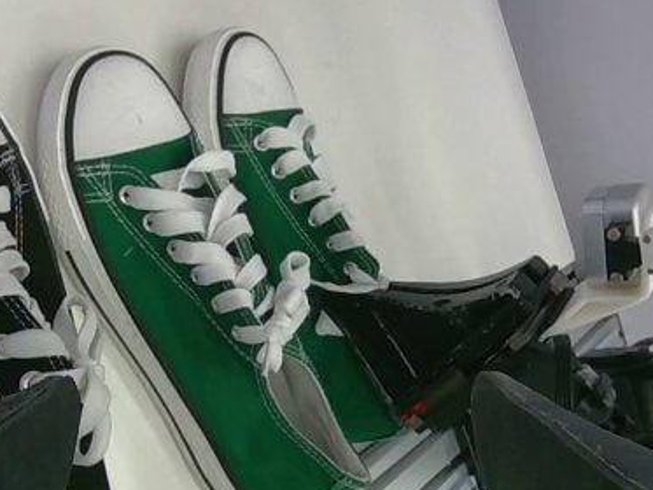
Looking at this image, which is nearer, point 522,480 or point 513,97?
point 522,480

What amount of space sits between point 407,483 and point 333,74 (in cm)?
30.9

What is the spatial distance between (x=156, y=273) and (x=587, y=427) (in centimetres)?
24.6

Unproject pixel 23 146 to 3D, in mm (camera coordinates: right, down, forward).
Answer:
(-147, -48, 324)

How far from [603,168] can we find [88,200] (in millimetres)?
706

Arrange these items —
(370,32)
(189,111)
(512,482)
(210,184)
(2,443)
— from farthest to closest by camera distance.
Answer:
(370,32), (189,111), (210,184), (512,482), (2,443)

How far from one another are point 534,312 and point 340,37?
1.020ft

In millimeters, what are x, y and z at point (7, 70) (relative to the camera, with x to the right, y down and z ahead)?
(-155, -85, 328)

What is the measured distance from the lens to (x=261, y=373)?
33.3cm

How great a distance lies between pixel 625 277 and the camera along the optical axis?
0.999 feet

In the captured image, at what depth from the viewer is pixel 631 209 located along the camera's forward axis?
0.30 metres

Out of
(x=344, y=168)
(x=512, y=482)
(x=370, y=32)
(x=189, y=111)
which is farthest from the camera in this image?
(x=370, y=32)

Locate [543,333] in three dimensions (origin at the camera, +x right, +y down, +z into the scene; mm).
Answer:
(100, 42, 325)

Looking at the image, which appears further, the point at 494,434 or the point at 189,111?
the point at 189,111

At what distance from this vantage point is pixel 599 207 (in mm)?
308

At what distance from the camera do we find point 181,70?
0.41 metres

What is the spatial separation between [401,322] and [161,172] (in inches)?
5.70

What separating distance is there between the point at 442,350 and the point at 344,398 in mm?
64

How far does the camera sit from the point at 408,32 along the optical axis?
63.4 centimetres

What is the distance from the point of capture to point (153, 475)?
334 millimetres

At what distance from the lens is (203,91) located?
1.270ft

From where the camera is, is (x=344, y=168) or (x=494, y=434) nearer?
(x=494, y=434)

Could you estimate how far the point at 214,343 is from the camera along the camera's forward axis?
0.33 m
